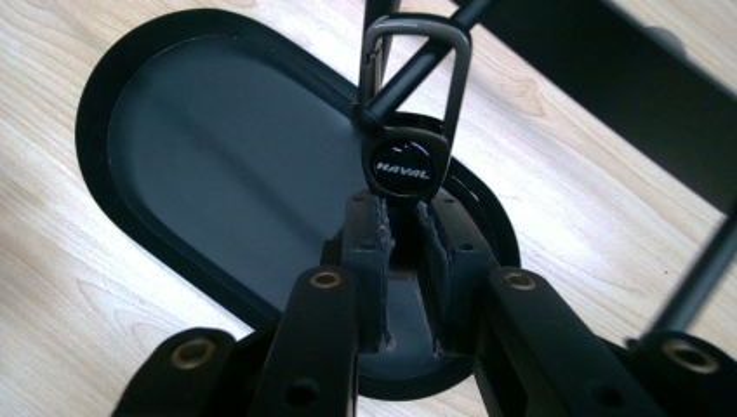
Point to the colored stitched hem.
There isn't a colored stitched hem in this view.
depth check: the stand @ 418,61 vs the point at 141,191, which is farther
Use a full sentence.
Comparing the point at 141,191 and the stand @ 418,61, the more distant object is the point at 141,191.
